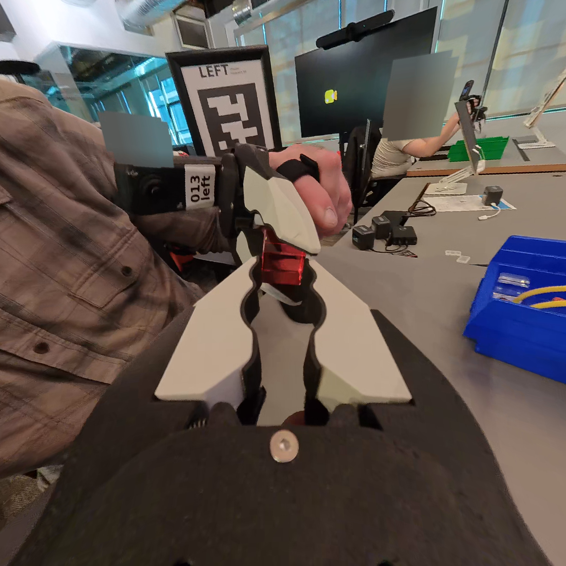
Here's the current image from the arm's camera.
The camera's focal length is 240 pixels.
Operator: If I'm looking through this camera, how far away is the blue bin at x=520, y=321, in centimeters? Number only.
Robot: 27.6
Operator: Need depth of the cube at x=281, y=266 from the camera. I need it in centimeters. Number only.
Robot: 13.9
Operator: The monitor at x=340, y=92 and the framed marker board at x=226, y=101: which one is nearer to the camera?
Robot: framed marker board
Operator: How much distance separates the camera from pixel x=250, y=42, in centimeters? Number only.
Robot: 458.8
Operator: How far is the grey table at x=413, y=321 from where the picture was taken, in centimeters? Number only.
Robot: 40.6
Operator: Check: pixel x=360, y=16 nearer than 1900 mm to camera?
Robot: no
